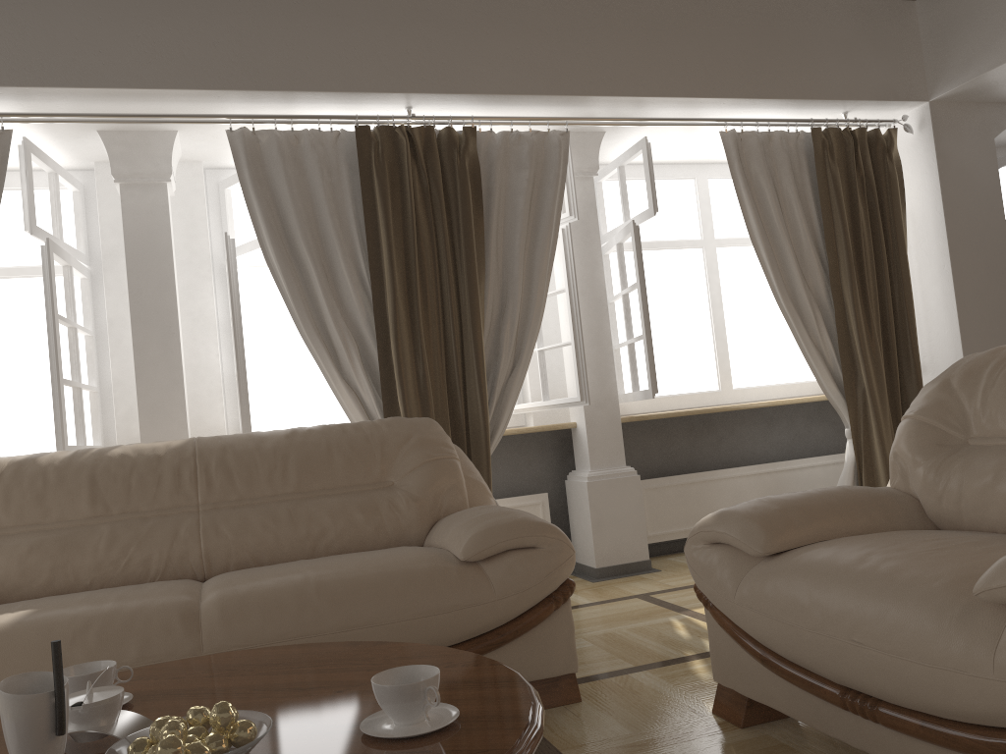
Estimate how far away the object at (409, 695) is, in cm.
131.0
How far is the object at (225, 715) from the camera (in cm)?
126.3
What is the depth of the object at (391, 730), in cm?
131.3
